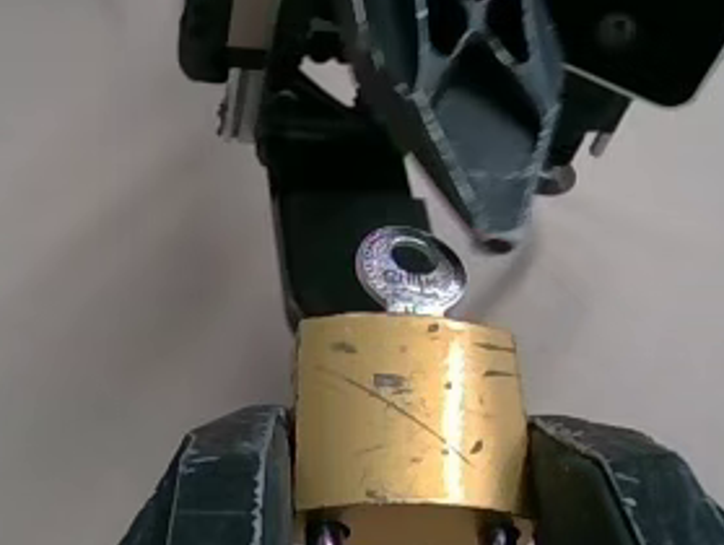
camera range to the brass padlock near column 408, row 452 = 9.8 cm
key in frame = yes
distance camera to the spot at pixel column 411, row 429 = 10.0 cm
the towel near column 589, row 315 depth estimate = no towel in this image
the spot at pixel column 668, row 504 depth value = 7.6 cm
